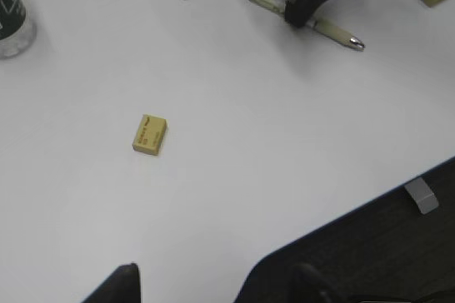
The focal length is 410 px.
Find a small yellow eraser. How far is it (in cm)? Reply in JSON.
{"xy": [149, 136], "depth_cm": 35.1}
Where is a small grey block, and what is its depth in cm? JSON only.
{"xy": [419, 191], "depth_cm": 103.6}
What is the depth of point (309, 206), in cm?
34.1
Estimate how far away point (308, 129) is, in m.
0.371
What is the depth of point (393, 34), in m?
0.417
